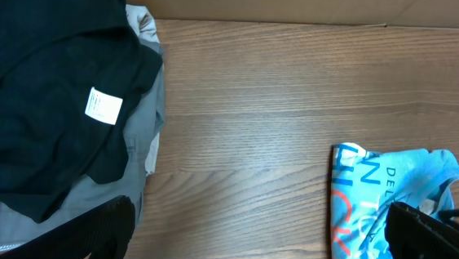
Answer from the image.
Prompt: Is moving the gripper left a move away from the small white tag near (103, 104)?
1. Yes
2. No
Response: 2.

Prompt: Must the black cloth near (73, 51) go left or right to be in the horizontal centre of the picture?
1. left
2. right
Response: 2.

Prompt: What's the vertical direction in the image for the gripper to retreat from the black cloth near (73, 51)?
1. down
2. up
Response: 1.

Prompt: If the small white tag is your reference, is the black cloth near (73, 51) up or down in this image?
1. down
2. up
Response: 2.

